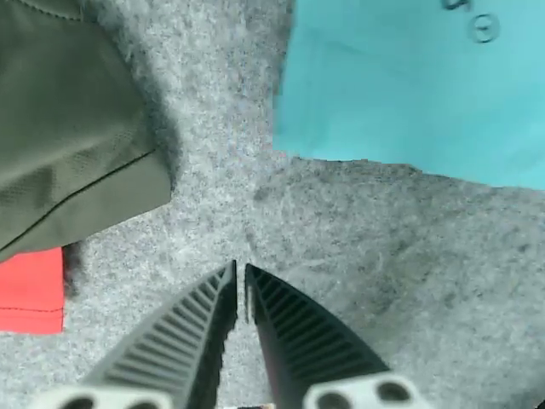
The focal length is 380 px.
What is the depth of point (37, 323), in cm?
19.4
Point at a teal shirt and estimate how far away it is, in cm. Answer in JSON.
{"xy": [430, 85], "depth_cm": 16.5}
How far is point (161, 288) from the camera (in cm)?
21.1
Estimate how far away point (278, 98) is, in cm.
16.7
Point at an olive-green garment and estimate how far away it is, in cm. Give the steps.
Location: (83, 168)
Endpoints: (85, 20), (85, 237)
Span in the image = 237 - 20 = 217 px
True span ≈ 8.6 cm
Depth = focal length * true span / span in the image = 380 * 8.6 / 217 = 15.1 cm
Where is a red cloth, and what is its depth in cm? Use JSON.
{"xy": [31, 276], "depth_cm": 17.9}
